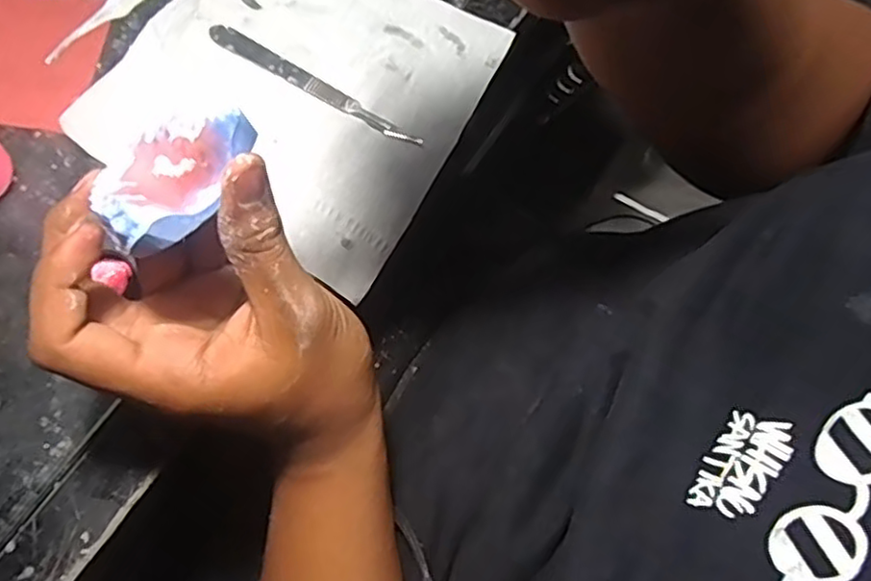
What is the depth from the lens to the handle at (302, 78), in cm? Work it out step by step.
Opposite edges: (209, 28), (422, 143)
Actual span parallel to the image plane ≈ 13.3 cm
Apparent span = sqrt((422 - 209)^2 + (143 - 28)^2) = 242 px
Focal length ≈ 670 px
Depth = focal length * actual span / apparent span = 670 * 13.3 / 242 = 36.8 cm
